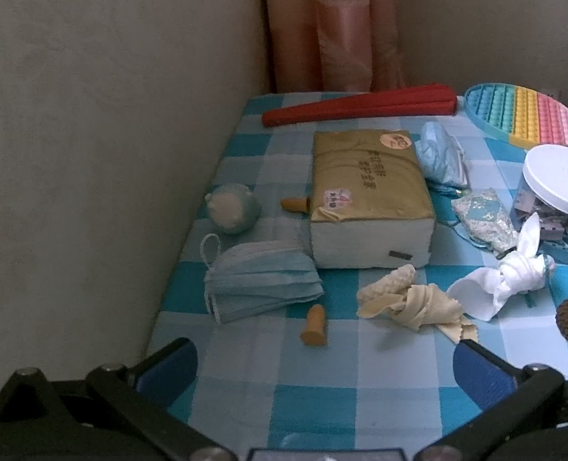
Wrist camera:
range to the gold tissue pack @ (367, 196) = 11.5 in
the small plush ball @ (231, 208) z distance from camera = 13.4 in
Distance (the red folded fan @ (362, 105), the orange earplug @ (314, 325)) = 13.6 in
the beige cloth @ (409, 301) / the gold tissue pack @ (367, 196) distance = 3.4 in
the knotted white cloth @ (504, 283) depth from viewpoint = 10.1 in
the beige cloth @ (409, 301) camera distance = 10.2 in
further back: the red folded fan @ (362, 105) or pixel (34, 0) = The red folded fan @ (362, 105)
direct distance the blue face mask @ (256, 280)–the knotted white cloth @ (504, 283) = 7.3 in
